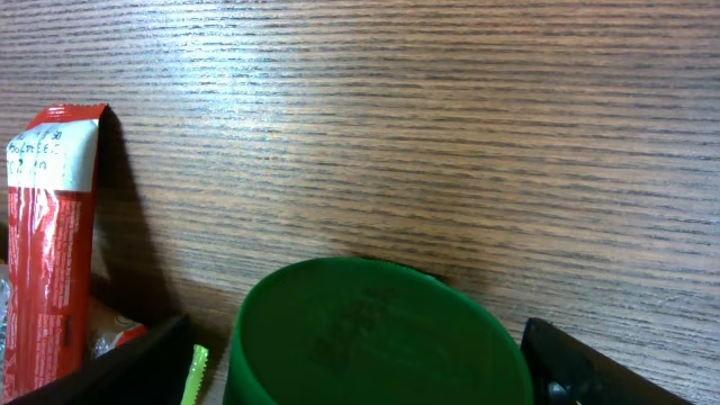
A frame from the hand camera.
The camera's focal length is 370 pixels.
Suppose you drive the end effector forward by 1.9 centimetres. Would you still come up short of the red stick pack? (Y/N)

Y

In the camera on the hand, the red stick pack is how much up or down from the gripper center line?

up 3.7 centimetres

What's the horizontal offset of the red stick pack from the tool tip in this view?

left 9.9 centimetres

